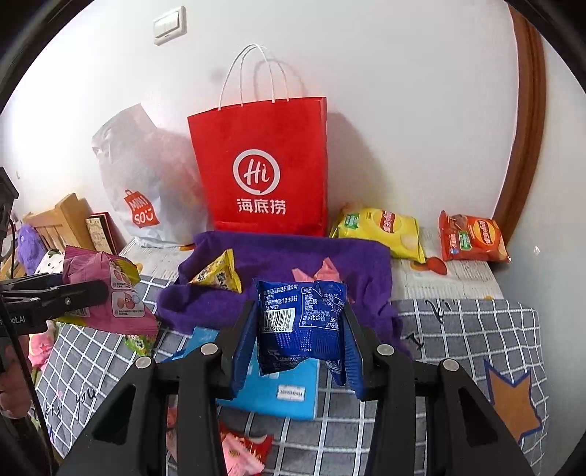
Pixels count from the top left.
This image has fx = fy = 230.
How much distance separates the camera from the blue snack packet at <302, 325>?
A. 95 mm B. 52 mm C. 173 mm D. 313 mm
A. 95 mm
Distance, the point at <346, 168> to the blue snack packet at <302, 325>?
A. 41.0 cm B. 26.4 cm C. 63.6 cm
A. 41.0 cm
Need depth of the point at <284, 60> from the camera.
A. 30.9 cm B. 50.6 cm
A. 30.9 cm
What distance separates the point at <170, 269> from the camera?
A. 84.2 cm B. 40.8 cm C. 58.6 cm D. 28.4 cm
B. 40.8 cm
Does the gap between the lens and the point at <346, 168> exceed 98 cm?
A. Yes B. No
B. No
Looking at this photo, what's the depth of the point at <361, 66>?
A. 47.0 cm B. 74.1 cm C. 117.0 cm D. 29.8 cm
D. 29.8 cm
